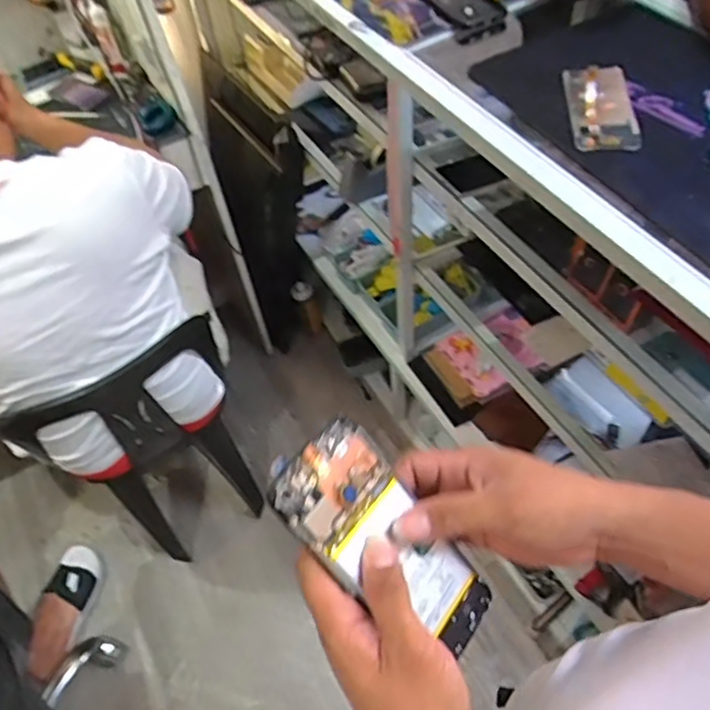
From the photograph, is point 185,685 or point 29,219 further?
point 185,685

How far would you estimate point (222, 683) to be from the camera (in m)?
1.371

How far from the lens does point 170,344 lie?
3.474ft

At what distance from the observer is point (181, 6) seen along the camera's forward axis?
145.8 centimetres

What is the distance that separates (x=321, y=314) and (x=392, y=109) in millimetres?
916

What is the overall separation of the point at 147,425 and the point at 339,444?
84.1 cm

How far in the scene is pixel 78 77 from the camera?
1.361 metres

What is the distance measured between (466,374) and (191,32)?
1042 mm

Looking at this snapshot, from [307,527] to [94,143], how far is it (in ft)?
2.527

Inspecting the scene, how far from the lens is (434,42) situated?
873mm

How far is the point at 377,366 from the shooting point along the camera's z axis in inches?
66.25

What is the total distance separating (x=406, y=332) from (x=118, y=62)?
857mm

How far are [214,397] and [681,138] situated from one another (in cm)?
88.2

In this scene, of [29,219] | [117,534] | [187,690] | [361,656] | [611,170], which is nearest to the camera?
[361,656]

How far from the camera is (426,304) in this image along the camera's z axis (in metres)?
1.470

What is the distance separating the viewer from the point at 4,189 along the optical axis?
0.811m

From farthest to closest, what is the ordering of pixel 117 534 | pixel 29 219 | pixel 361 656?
pixel 117 534 > pixel 29 219 > pixel 361 656

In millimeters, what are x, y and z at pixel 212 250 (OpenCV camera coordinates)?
(-336, -248, 1474)

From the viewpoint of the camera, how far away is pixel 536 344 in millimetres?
1118

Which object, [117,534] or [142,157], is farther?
[117,534]

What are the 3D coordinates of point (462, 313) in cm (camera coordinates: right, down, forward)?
(20.0, -7.6, 115.3)

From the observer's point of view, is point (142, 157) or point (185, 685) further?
point (185, 685)

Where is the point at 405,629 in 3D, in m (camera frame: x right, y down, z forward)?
(0.026, 0.141, 0.319)
